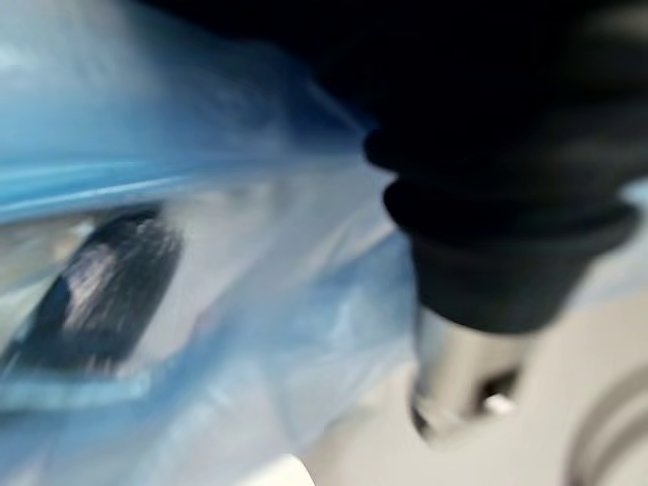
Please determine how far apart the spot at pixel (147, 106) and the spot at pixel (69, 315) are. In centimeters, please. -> About 11.2 cm.
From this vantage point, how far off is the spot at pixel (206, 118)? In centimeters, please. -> About 11.4 cm.
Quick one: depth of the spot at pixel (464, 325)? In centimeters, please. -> About 15.9 cm.
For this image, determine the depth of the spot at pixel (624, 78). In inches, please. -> About 3.7 in.
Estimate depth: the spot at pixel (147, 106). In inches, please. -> About 4.3 in.
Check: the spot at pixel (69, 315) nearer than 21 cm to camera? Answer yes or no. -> Yes.
